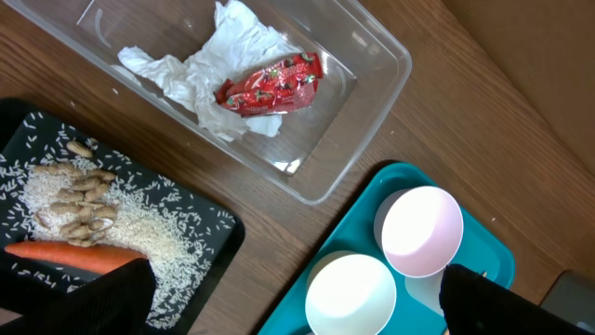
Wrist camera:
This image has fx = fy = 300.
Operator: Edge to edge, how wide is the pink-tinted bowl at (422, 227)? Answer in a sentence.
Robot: Measured across, the pink-tinted bowl at (422, 227) comes to 106 millimetres.
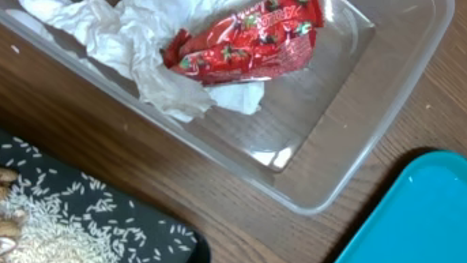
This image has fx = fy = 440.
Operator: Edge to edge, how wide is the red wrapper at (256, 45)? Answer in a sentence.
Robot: Measured across, the red wrapper at (256, 45) comes to 48 millimetres.
